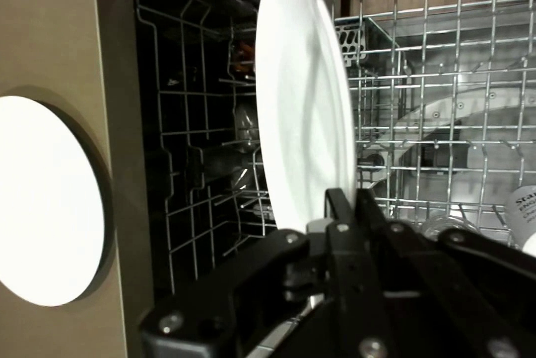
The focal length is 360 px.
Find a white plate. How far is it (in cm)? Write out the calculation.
Location: (35, 217)
Edge pixels: (35, 102), (35, 303)
Size in the image = 303 − 102 = 201 px
Physical size ≈ 19.3 cm
Depth = focal length × physical size / size in the image = 360 × 19.3 / 201 = 34.6 cm
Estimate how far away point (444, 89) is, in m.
0.525
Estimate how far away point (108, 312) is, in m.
0.349
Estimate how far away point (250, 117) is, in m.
0.624
